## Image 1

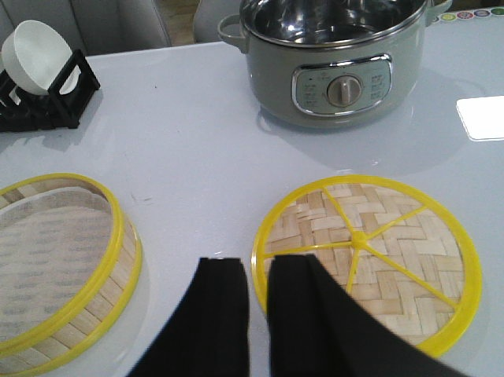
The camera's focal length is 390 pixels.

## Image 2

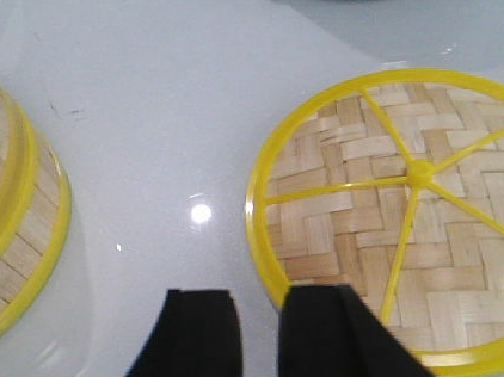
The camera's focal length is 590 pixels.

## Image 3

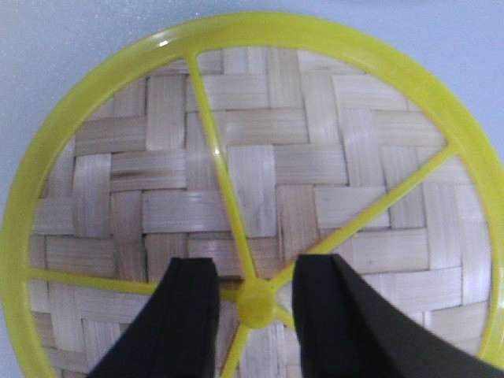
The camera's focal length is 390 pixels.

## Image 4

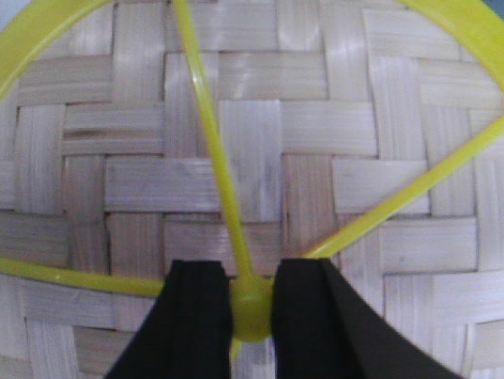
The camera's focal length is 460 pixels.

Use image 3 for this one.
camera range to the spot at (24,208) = 162mm
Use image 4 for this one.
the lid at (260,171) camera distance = 132mm
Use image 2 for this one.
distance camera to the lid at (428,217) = 347mm
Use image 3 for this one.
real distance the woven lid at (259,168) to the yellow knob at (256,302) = 49mm
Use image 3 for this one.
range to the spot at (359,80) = 157mm
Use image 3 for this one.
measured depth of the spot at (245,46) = 157mm
